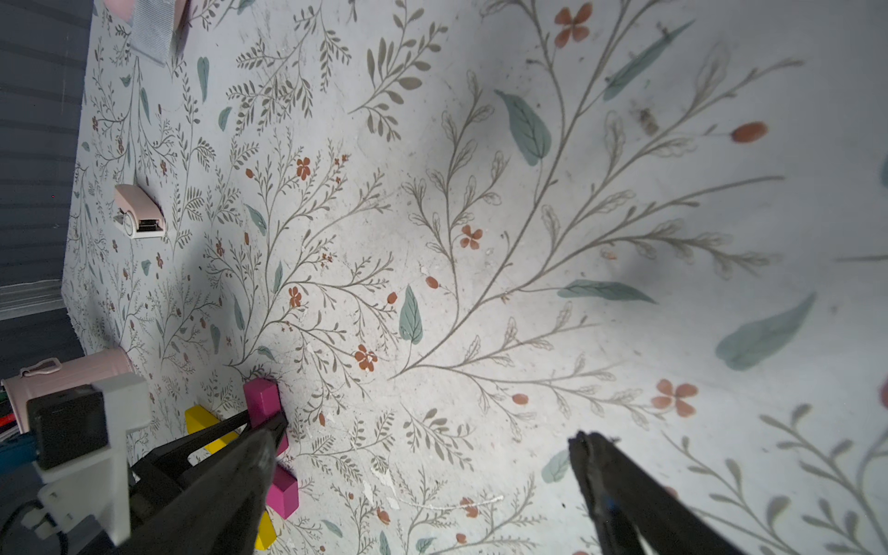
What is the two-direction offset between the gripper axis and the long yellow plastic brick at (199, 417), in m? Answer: To line the gripper up with the long yellow plastic brick at (199, 417) in its own frame, it should move 0.271 metres to the left and 0.210 metres down.
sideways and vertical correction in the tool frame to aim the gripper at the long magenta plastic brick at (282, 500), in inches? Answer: Shift 5.3 inches to the left and 8.1 inches down.
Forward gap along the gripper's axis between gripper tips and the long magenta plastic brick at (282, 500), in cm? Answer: 10.0 centimetres along the approach axis.
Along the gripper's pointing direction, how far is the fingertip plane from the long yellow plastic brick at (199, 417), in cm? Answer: Something like 18.6 centimetres.
